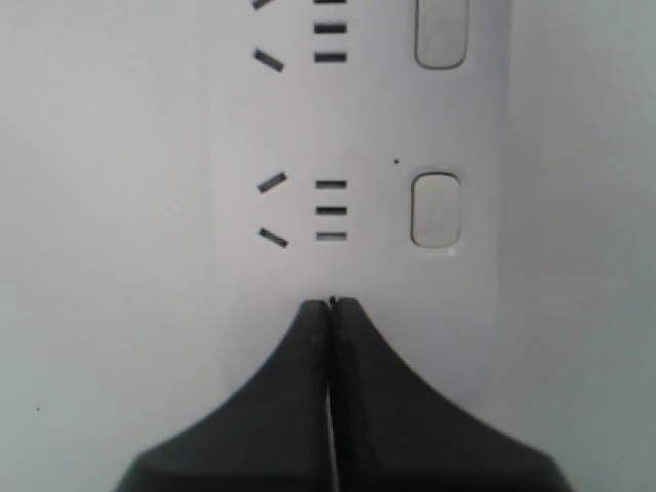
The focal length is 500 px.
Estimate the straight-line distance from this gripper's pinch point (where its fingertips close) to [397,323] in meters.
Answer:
0.02

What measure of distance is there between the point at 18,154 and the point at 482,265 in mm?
136

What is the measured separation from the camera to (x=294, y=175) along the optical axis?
12.5 cm

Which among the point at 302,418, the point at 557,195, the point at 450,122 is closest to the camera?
the point at 302,418

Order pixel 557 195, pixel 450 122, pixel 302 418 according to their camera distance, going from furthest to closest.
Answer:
pixel 557 195 → pixel 450 122 → pixel 302 418

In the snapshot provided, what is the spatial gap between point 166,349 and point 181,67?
0.09 metres

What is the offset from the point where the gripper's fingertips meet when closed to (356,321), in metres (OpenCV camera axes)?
(0.005, -0.012, -0.017)

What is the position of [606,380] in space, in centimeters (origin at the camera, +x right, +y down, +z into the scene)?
(8.4, 4.7, 15.3)

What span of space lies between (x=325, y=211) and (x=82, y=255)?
0.08 m

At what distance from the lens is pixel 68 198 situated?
153 millimetres

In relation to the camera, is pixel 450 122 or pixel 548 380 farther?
pixel 548 380

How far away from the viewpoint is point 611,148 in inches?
5.54

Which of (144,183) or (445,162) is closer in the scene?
(445,162)

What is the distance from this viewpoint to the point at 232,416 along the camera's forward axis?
0.07 meters

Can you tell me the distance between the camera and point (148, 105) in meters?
0.15

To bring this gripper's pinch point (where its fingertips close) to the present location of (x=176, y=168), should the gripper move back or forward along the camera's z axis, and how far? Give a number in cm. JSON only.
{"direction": "forward", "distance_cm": 2.9}

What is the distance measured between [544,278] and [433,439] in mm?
101

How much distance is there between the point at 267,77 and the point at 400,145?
36mm

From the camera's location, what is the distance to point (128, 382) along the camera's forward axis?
6.38 inches

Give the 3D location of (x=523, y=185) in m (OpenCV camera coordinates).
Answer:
(0.056, -0.011, 0.144)

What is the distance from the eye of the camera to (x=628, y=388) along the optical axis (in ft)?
0.50

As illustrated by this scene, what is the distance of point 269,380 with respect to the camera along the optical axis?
0.262 ft

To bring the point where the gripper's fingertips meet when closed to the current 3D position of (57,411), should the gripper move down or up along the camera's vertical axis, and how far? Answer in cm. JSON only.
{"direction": "down", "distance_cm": 2.9}

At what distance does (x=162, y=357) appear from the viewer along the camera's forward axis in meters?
0.16

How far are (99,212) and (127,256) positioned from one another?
0.051 ft

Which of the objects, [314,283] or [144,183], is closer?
[314,283]

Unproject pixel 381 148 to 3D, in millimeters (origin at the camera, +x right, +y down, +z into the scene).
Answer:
(14, -18, 123)
